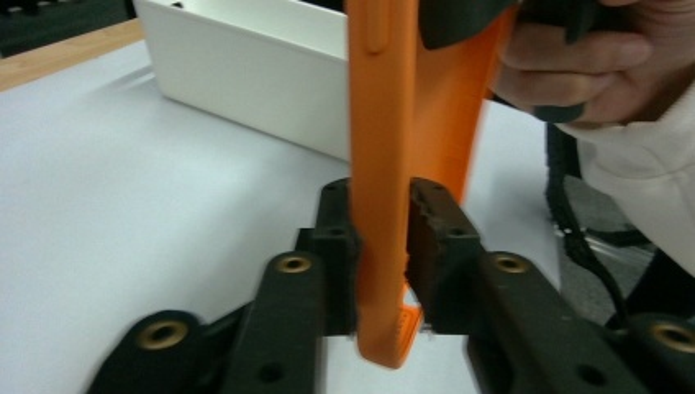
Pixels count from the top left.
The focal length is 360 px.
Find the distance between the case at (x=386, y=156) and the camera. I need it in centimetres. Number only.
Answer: 8
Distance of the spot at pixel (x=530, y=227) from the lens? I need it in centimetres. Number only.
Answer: 31
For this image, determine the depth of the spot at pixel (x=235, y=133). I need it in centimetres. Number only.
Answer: 33
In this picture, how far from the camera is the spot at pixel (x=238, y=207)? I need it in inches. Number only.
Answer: 10
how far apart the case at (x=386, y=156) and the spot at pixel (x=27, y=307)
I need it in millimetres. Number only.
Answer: 222
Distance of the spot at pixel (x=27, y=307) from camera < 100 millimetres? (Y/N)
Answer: N
